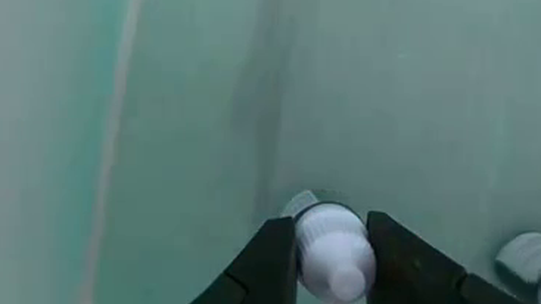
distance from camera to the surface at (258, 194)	130 mm
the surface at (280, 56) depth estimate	126 mm
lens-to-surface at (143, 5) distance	126 mm
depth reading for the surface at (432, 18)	123 mm
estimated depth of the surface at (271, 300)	65 mm
